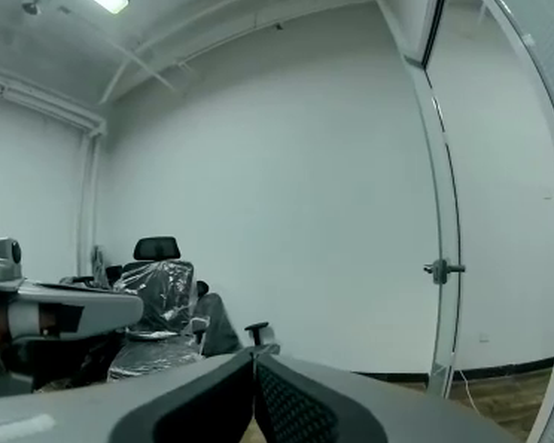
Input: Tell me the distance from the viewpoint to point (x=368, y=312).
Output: 137.6 cm
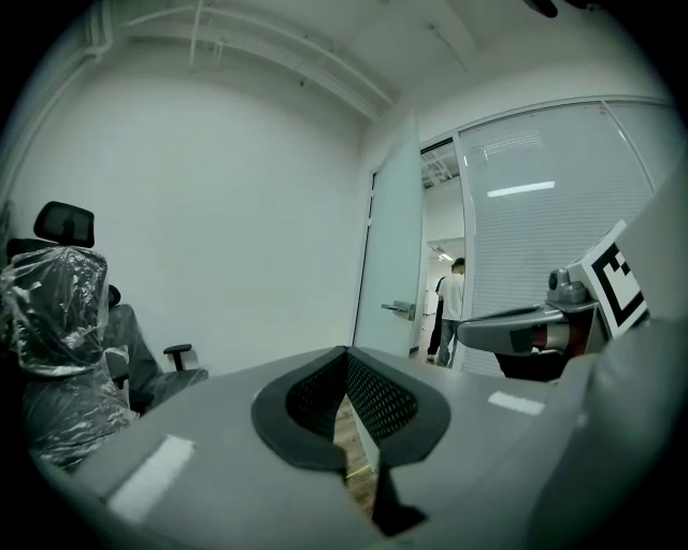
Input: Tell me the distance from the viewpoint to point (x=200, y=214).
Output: 82.5 cm
